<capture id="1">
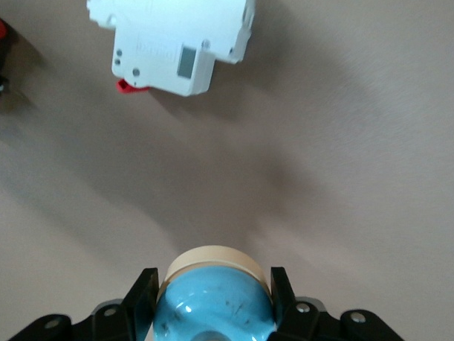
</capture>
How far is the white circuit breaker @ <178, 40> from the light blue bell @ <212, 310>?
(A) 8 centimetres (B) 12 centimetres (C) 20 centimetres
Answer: (B)
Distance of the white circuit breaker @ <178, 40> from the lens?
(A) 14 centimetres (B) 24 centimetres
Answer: (A)
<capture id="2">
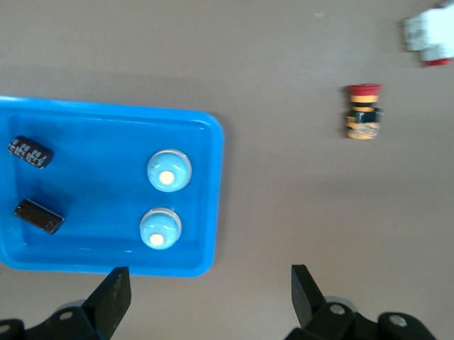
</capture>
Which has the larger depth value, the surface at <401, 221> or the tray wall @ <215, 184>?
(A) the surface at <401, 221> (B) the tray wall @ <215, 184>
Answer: (A)
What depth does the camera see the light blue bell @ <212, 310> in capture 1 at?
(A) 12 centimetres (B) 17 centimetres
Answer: (A)
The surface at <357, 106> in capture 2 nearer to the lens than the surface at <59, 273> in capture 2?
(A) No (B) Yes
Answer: (B)
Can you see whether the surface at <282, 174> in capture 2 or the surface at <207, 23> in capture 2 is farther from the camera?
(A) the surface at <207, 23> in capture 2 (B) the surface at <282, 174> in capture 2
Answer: (B)
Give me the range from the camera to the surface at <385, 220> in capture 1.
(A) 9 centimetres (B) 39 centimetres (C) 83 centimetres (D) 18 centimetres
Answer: (D)
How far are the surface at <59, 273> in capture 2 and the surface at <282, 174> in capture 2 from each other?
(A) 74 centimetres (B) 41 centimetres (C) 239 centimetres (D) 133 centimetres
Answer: (B)
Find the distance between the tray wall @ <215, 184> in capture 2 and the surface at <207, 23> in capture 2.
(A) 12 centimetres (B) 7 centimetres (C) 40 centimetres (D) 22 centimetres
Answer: (D)
